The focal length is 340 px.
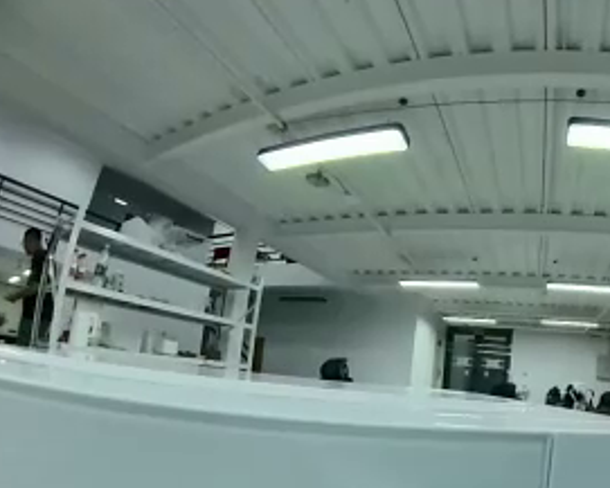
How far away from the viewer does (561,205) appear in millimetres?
2793

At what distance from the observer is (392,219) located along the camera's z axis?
3995mm

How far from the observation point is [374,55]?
2131 millimetres

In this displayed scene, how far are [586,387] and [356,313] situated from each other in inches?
131.52

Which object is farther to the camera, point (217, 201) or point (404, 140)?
point (217, 201)

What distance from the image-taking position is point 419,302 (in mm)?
4358

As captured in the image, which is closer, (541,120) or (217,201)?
(541,120)

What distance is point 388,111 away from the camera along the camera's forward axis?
2527 mm

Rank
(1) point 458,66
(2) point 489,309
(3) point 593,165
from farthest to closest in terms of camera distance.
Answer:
(2) point 489,309, (3) point 593,165, (1) point 458,66

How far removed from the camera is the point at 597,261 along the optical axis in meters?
3.20

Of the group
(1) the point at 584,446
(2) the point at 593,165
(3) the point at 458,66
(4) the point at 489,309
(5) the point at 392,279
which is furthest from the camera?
(5) the point at 392,279

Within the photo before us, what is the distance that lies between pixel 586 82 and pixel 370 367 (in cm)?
404.7

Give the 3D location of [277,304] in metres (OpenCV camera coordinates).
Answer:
(-0.442, 0.931, 5.671)

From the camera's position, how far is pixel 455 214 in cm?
358.6

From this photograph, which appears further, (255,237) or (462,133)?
(255,237)

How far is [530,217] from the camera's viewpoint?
3.10 metres

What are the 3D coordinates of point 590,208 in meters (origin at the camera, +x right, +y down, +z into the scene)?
(2.647, -0.567, 2.644)

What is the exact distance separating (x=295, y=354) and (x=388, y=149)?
3.77 meters

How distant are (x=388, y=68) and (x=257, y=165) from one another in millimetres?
1779

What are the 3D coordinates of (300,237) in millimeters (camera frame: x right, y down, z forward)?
(-55, -84, 4668)

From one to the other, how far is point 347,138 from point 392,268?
8.711 ft

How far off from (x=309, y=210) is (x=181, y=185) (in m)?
1.41

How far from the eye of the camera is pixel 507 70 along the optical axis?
1.67m
